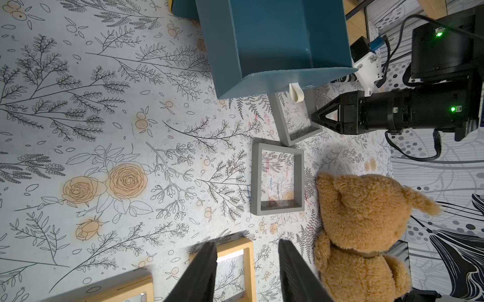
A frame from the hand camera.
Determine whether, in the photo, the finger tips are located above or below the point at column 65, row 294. In the photo, the finger tips are above the point at column 65, row 294.
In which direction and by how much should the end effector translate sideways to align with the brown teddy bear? 21.5 centimetres to the right, more or less.
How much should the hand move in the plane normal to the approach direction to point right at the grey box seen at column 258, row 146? Move 2.2 centimetres to the right and 3.3 centimetres down.
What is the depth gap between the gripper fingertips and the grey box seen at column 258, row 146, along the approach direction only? 19.6 centimetres or so.
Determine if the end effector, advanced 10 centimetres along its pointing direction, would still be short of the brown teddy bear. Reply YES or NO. YES
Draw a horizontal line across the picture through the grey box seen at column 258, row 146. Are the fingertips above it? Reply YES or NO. NO.
